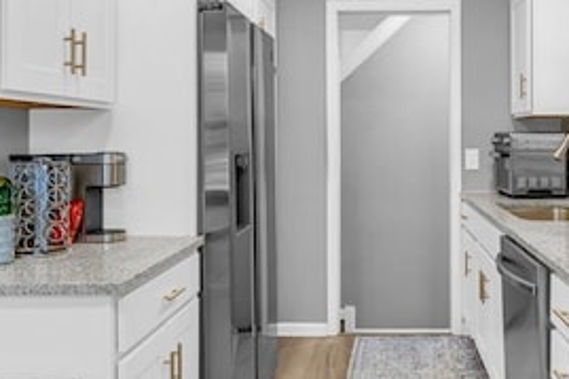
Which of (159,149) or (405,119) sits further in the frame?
(405,119)

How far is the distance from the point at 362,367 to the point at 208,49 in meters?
2.04

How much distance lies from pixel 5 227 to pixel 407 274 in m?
2.98

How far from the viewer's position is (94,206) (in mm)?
2759

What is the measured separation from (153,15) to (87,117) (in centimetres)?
45

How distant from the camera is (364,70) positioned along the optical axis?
471 cm

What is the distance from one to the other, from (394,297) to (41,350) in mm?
3091

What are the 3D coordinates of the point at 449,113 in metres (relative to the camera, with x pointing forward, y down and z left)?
(4.49, -0.51, -1.10)

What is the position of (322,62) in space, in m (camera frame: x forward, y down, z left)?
(4.37, -0.81, -0.25)

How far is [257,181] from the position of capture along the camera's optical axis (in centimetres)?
324

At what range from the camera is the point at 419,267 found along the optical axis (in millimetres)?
4638

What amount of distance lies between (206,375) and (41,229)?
2.61ft

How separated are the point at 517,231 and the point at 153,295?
4.13ft

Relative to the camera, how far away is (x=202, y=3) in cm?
274

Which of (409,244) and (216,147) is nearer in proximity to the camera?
(216,147)

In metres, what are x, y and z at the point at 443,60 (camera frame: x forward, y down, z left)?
(4.62, -0.89, -1.10)

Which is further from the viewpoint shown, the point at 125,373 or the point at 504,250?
the point at 504,250

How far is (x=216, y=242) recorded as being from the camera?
2757 mm

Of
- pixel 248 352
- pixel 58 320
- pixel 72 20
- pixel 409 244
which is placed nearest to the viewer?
pixel 58 320

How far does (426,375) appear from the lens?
365cm

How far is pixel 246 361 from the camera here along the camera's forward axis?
3046 millimetres

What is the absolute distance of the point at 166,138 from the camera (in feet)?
8.87

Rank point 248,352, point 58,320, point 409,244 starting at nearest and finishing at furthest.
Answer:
point 58,320 → point 248,352 → point 409,244
